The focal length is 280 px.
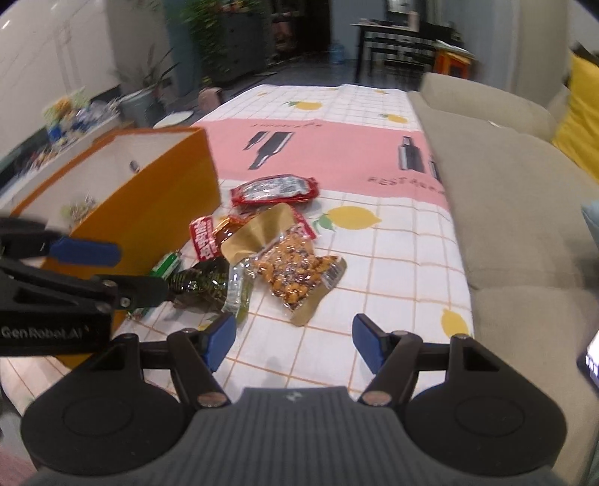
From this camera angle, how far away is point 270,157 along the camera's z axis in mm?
476

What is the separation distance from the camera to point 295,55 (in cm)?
434.9

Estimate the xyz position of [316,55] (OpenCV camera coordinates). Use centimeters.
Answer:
(42.0, -381.8, 445.1)

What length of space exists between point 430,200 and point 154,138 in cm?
40.6

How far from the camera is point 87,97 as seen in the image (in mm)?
1330

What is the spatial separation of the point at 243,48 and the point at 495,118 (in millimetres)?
3139

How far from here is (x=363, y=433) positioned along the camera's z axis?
44 millimetres

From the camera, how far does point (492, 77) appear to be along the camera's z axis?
154.8 centimetres

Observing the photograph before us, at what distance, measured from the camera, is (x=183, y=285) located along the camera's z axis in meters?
0.247

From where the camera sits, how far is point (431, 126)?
0.604m

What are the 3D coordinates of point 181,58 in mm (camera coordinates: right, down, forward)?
(-1149, -1956, 2154)

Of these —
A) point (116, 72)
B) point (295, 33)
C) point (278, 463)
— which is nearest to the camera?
point (278, 463)

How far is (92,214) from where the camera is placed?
19.3 centimetres

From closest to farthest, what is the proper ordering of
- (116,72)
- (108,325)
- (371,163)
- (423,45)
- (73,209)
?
(108,325)
(73,209)
(371,163)
(116,72)
(423,45)

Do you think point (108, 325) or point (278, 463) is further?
point (108, 325)

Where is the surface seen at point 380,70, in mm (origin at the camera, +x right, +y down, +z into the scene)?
(1264, -2684, 3370)

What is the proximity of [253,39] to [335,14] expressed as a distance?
5.759 feet

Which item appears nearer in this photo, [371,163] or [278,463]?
[278,463]

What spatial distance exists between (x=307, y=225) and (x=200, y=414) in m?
0.279

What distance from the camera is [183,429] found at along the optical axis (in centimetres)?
4.5

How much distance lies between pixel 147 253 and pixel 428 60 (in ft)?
11.468

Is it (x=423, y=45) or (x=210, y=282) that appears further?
(x=423, y=45)

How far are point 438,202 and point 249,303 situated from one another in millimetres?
296
